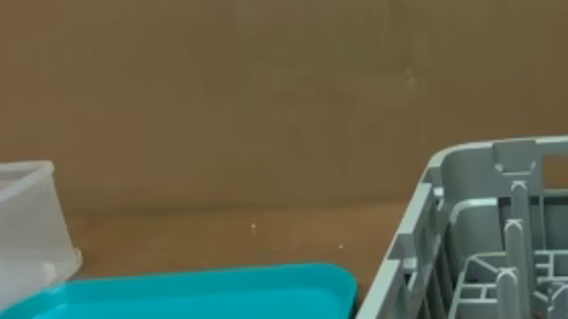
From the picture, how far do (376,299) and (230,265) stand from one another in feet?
1.05

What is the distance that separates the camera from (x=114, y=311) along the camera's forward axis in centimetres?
56.0

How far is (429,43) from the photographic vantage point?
1.890 feet

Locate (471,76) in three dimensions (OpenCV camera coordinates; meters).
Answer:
(0.166, -0.074, 0.571)

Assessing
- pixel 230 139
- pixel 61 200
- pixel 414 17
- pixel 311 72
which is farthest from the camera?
pixel 61 200

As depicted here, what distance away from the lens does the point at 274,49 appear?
0.63 meters

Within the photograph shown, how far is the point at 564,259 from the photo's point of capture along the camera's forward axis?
426 millimetres

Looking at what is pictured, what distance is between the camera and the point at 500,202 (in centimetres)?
44.5

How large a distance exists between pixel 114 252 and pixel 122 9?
0.24m

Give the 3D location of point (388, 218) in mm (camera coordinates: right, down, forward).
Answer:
(100, 56, 619)

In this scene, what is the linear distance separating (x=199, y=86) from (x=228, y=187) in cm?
10.9

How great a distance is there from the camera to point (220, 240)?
656 mm

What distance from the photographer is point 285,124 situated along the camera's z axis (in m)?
0.66

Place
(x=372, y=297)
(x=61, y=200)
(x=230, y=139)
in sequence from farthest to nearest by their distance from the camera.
1. (x=61, y=200)
2. (x=230, y=139)
3. (x=372, y=297)

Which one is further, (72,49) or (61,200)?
(61,200)

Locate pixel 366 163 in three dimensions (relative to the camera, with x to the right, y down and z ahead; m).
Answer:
(0.081, 0.004, 0.640)

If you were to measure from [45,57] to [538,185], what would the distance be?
1.732 ft

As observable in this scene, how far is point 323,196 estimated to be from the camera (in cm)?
67.2

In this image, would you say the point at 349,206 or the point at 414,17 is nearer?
the point at 414,17

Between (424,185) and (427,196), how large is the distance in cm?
1.6

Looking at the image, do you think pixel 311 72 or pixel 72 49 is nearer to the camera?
pixel 311 72

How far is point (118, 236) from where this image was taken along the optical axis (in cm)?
72.6

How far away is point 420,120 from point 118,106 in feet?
1.05
